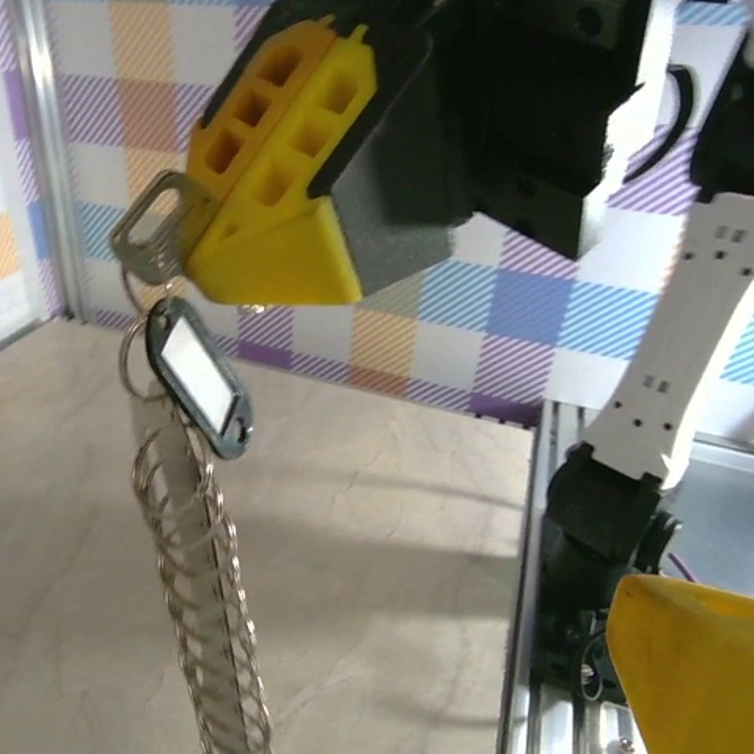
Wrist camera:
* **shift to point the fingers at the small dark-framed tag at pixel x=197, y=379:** left: 0.9 in and up: 0.4 in
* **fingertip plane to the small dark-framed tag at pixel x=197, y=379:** 2.4 in
